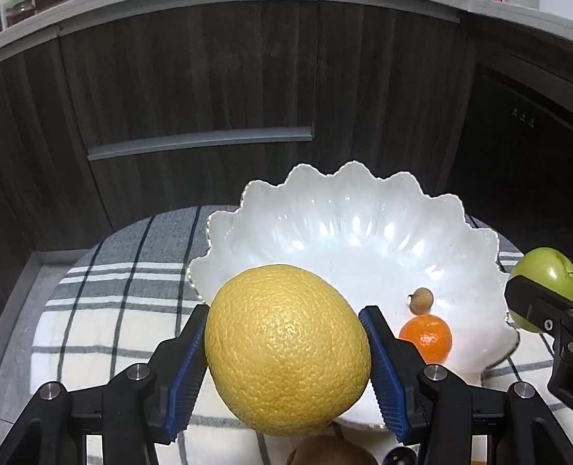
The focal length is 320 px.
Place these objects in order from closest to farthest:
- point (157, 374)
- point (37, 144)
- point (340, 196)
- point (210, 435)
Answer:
point (157, 374) < point (210, 435) < point (340, 196) < point (37, 144)

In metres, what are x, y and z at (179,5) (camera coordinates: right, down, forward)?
(-0.222, -0.472, 0.508)

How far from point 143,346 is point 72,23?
0.705 m

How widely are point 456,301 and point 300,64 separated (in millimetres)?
583

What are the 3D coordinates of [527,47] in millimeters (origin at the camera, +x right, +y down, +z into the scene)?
(487, -374, 418)

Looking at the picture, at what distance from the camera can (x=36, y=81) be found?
1.749 feet

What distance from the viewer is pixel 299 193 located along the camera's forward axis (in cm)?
34.9

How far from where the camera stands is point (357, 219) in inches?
14.01

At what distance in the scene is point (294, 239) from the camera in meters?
0.341

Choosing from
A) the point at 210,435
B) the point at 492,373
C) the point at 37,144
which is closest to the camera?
the point at 210,435

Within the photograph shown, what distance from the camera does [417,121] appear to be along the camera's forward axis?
2.444ft

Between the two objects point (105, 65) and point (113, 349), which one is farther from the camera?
point (105, 65)

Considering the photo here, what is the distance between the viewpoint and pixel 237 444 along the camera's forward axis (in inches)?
7.75

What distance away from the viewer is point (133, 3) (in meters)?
0.482

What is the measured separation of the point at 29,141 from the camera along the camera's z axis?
24.73 inches

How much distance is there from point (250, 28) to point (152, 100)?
277 millimetres

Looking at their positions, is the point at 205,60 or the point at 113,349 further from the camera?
the point at 205,60

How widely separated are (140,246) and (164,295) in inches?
3.48

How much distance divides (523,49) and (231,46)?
2.049 ft

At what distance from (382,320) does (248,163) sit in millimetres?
724

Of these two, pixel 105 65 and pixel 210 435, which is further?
pixel 105 65

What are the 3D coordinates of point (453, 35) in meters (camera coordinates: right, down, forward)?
(0.410, -0.482, 0.589)

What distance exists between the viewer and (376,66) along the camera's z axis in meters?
0.646
